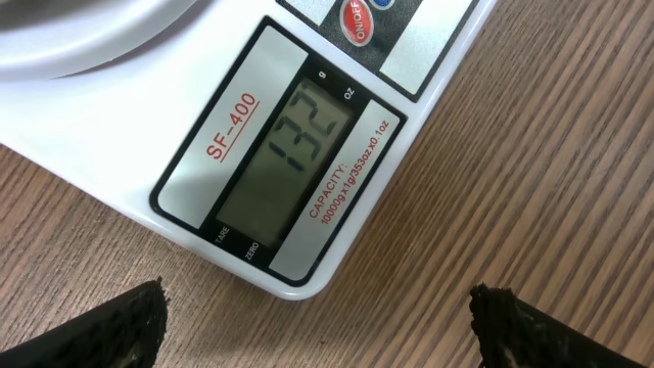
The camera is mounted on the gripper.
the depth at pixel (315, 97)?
Pixel (315, 97) sits about 0.105 metres away.
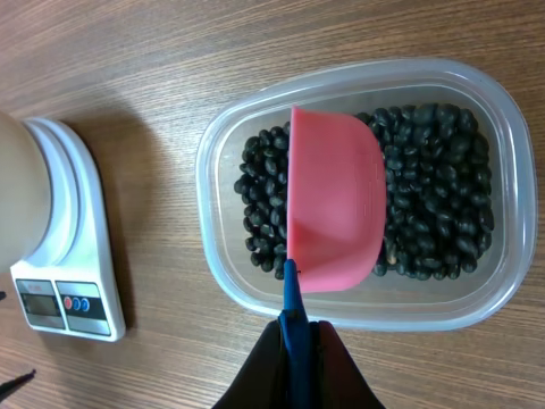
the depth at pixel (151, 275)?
Pixel (151, 275) sits about 0.346 metres away.
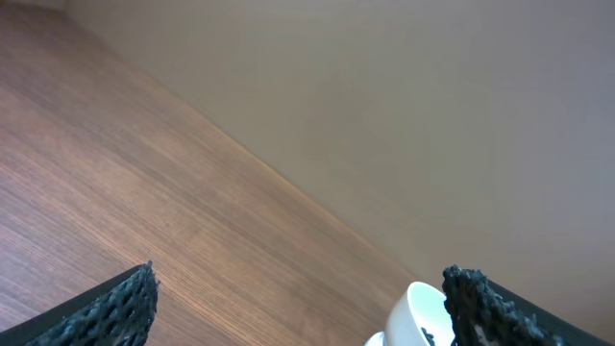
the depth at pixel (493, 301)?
Pixel (493, 301) sits about 0.077 metres away.
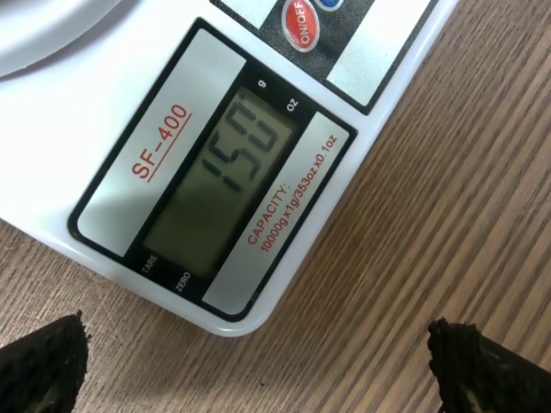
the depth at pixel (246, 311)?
Pixel (246, 311) sits about 0.108 metres away.
